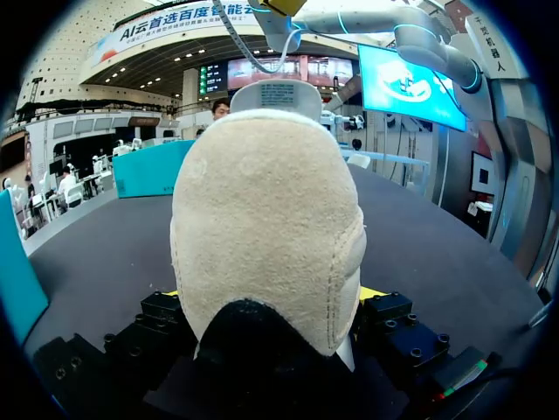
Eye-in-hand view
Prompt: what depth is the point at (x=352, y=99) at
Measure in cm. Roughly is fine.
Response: I'd say 468 cm.

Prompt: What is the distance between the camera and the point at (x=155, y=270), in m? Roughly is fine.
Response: Looks like 0.16 m.

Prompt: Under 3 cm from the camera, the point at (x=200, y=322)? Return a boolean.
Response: false

